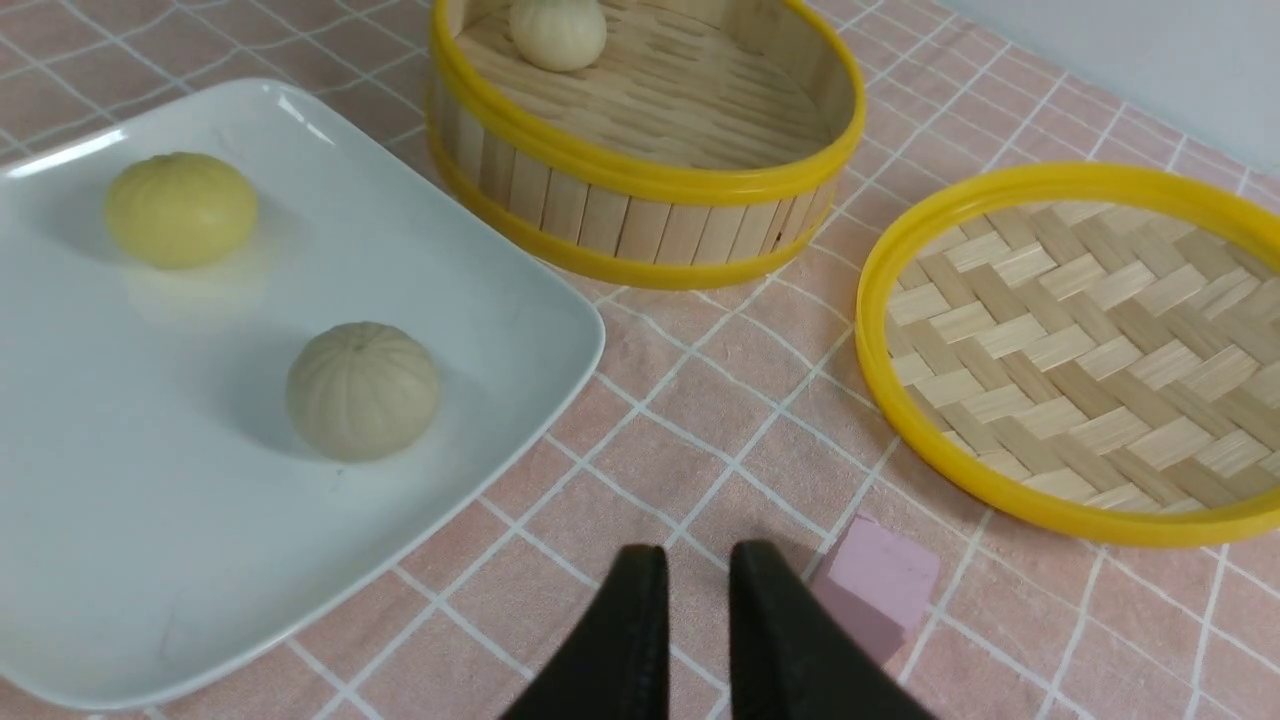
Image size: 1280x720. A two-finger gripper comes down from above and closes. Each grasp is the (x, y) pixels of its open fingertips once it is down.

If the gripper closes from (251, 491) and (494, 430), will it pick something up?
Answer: No

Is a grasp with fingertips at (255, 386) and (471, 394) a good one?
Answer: Yes

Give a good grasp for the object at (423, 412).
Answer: [[237, 403], [483, 421]]

